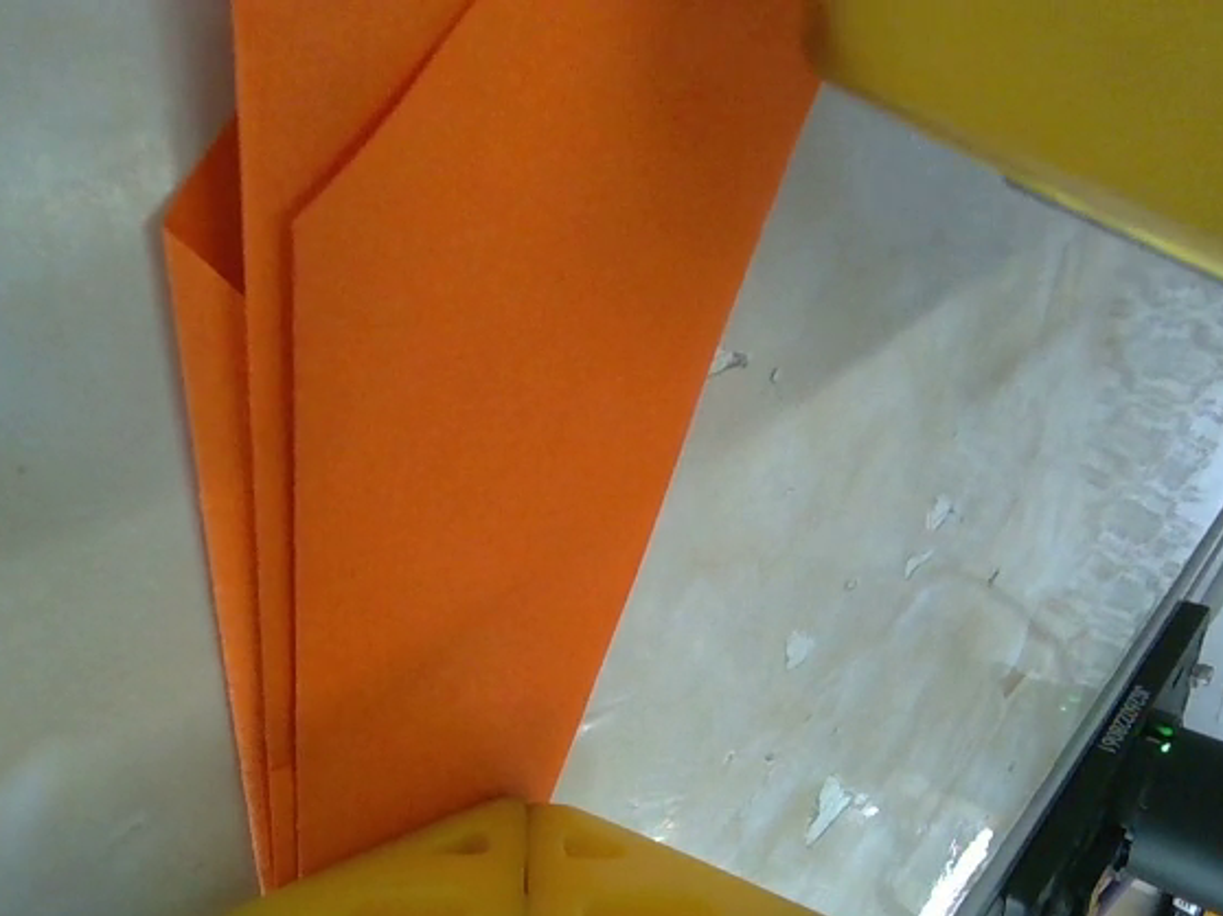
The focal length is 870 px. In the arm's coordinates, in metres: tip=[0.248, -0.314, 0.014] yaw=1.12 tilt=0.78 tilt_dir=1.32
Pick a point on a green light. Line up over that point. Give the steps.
Green light: at (1164, 746)
Spot straight below the gripper: (511, 838)
Offset right in the image ≈ 0.319 m
Offset up in the image ≈ -0.115 m, ignoring height (the point only appears above the landing spot because of the viewpoint)
Image right, in the arm's axes = (cos(yaw), sin(yaw)) = (cos(1.12), sin(1.12)) = (0.436, 0.900)
Image up, in the arm's axes = (-sin(yaw), cos(yaw)) = (-0.900, 0.436)
Move = offset right × image right + offset up × image up = 0.319 × (0.436, 0.900) + (-0.115) × (-0.900, 0.436) = (0.243, 0.237) m
Target = tip + move = (0.248, -0.314) + (0.243, 0.237) = (0.491, -0.077) m
Length of the move = √(0.243² + 0.237²) = 0.339 m
Lined up before the move (within 0.02 m)? 0.339 ≥ 0.02, so no
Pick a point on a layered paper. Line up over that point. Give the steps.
Layered paper: at (492, 439)
Spot straight below the gripper: (511, 838)
Offset right in the image ≈ -0.006 m
Offset up in the image ≈ 0.046 m
Image right, in the arm's axes = (cos(yaw), sin(yaw)) = (cos(1.12), sin(1.12)) = (0.436, 0.900)
Image up, in the arm's axes = (-sin(yaw), cos(yaw)) = (-0.900, 0.436)
Move = offset right × image right + offset up × image up = -0.006 × (0.436, 0.900) + 0.046 × (-0.900, 0.436) = (-0.044, 0.015) m
Target = tip + move = (0.248, -0.314) + (-0.044, 0.015) = (0.204, -0.299) m
Length of the move = √((-0.044)² + 0.015²) = 0.046 m
Lined up before the move (within 0.02 m)? 0.046 ≥ 0.02, so no
